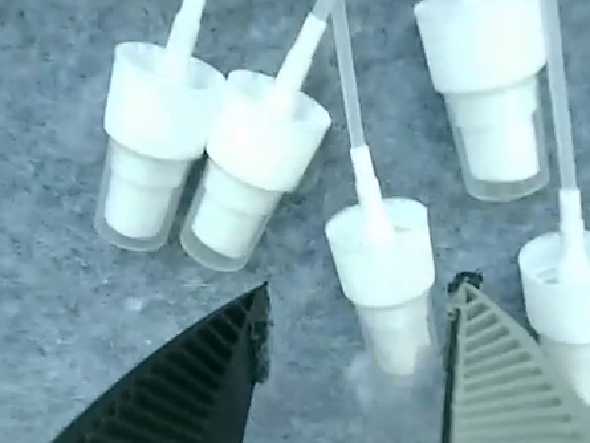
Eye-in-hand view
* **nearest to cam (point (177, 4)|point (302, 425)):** Point (177, 4)
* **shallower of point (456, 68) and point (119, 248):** Point (456, 68)
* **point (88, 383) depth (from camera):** 6.7 inches
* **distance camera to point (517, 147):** 4.8 inches
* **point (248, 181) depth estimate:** 4.8 inches
